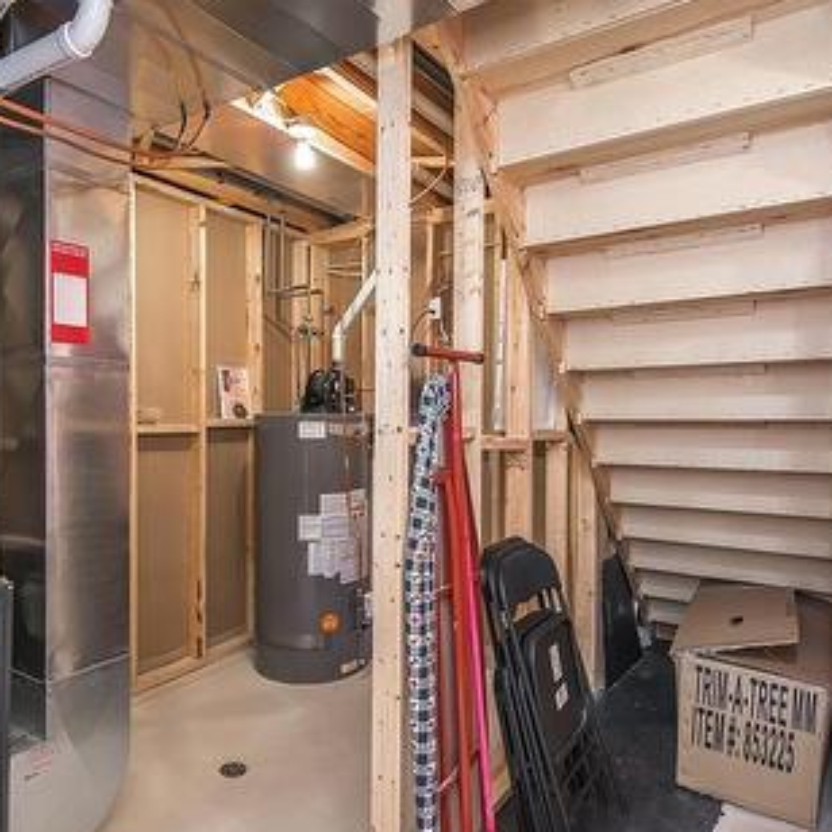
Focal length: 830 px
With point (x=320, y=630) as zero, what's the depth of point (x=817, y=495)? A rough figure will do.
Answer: -0.6 m
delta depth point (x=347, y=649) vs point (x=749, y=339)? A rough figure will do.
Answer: 1.0 m
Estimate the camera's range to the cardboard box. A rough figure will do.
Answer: 2.4 m
